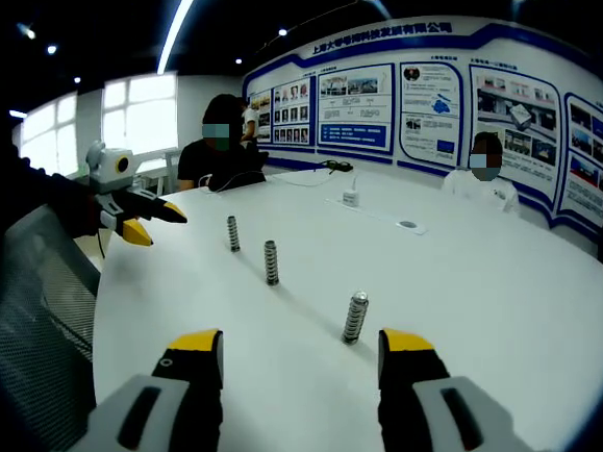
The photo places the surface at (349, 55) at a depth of 208cm.
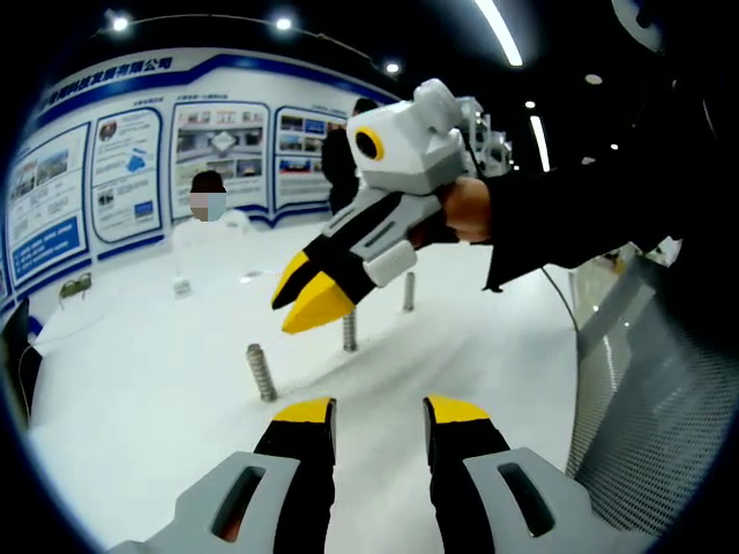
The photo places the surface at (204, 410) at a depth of 16cm.
